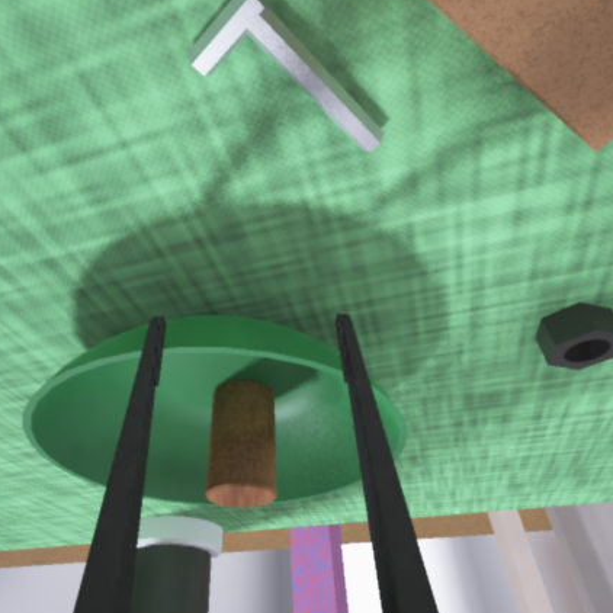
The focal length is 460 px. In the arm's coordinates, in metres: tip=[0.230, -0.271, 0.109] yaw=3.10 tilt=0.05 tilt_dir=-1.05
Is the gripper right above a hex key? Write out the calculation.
Hex key: at (289, 55)
Going straight down, the gripper lands at: (251, 243)
Offset right in the picture ≈ 0.009 m
Offset up in the picture ≈ 0.065 m
Picture right, in the arm's axes = (cos(yaw), sin(yaw)) = (cos(3.10), sin(3.10)) = (-0.999, 0.042)
Picture up, in the arm's axes = (-sin(yaw), cos(yaw)) = (-0.042, -0.999)
Move = offset right * picture right + offset up * picture up = 0.009 * (-0.999, 0.042) + 0.065 * (-0.042, -0.999) = (-0.012, -0.065) m
New position = tip + move = (0.230, -0.271) + (-0.012, -0.065) = (0.218, -0.336) m
Distance to move = sqrt((-0.012)^2 + (-0.065)^2) = 0.066 m
Lined up (within 0.02 m)? 0.066 >= 0.02, so no
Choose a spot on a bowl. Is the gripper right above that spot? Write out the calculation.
Bowl: at (185, 407)
Going straight down, the gripper lands at: (251, 243)
Offset right in the picture ≈ -0.034 m
Offset up in the picture ≈ -0.114 m
Picture right, in the arm's axes = (cos(yaw), sin(yaw)) = (cos(3.10), sin(3.10)) = (-0.999, 0.042)
Picture up, in the arm's axes = (-sin(yaw), cos(yaw)) = (-0.042, -0.999)
Move = offset right * picture right + offset up * picture up = -0.034 * (-0.999, 0.042) + (-0.114) * (-0.042, -0.999) = (0.039, 0.112) m
New position = tip + move = (0.230, -0.271) + (0.039, 0.112) = (0.269, -0.159) m
Distance to move = sqrt(0.039^2 + 0.112^2) = 0.119 m
Lined up (within 0.02 m)? 0.119 >= 0.02, so no
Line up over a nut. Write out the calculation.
Nut: at (580, 329)
Going straight down, the gripper lands at: (251, 243)
Offset right in the picture ≈ 0.126 m
Offset up in the picture ≈ -0.034 m
Picture right, in the arm's axes = (cos(yaw), sin(yaw)) = (cos(3.10), sin(3.10)) = (-0.999, 0.042)
Picture up, in the arm's axes = (-sin(yaw), cos(yaw)) = (-0.042, -0.999)
Move = offset right * picture right + offset up * picture up = 0.126 * (-0.999, 0.042) + (-0.034) * (-0.042, -0.999) = (-0.124, 0.039) m
New position = tip + move = (0.230, -0.271) + (-0.124, 0.039) = (0.106, -0.232) m
Distance to move = sqrt((-0.124)^2 + 0.039^2) = 0.130 m
Already lined up (within 0.02 m)? 0.130 >= 0.02, so no
